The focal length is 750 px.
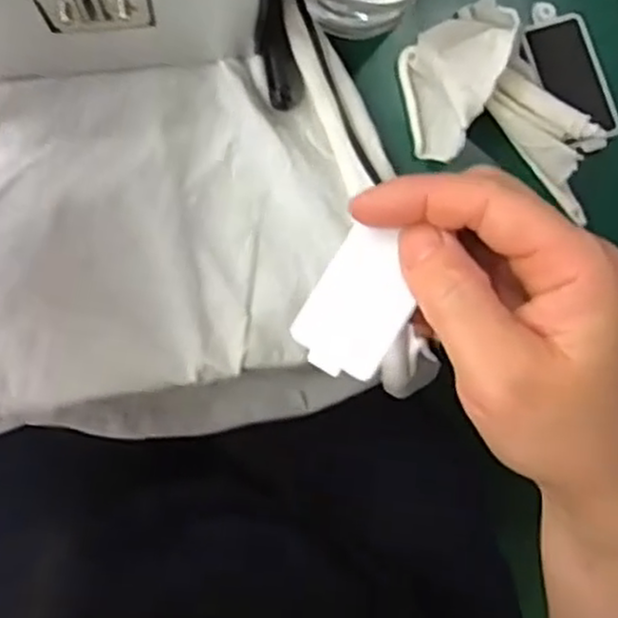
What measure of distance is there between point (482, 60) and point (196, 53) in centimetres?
12.3

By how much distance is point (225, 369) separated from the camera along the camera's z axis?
1.058 ft

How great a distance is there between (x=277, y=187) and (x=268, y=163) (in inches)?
0.44

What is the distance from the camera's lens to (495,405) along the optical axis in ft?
0.739

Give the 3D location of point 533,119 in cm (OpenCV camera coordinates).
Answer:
(10.0, -8.4, 32.2)

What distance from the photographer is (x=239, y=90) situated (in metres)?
0.325

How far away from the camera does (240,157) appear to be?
0.325 meters

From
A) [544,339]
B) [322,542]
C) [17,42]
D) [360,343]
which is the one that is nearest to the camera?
[544,339]

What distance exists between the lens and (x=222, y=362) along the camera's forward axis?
0.322 metres

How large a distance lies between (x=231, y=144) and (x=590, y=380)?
0.598ft

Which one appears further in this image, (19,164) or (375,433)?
(375,433)

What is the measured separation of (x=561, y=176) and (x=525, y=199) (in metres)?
0.109

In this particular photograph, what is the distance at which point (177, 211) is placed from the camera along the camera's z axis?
32.2cm

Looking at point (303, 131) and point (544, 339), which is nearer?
point (544, 339)

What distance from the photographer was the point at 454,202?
23.2 centimetres

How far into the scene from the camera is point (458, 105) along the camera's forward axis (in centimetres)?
31.3

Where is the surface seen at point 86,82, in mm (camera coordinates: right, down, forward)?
(-96, -98, 323)

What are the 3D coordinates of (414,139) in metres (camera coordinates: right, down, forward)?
(0.048, -0.077, 0.334)

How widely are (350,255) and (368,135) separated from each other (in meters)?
0.091

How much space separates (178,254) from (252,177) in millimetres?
47

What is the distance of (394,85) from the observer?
0.336m

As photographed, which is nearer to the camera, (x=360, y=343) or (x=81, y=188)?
(x=360, y=343)

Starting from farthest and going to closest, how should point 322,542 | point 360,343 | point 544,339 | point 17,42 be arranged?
point 322,542 > point 17,42 > point 360,343 > point 544,339
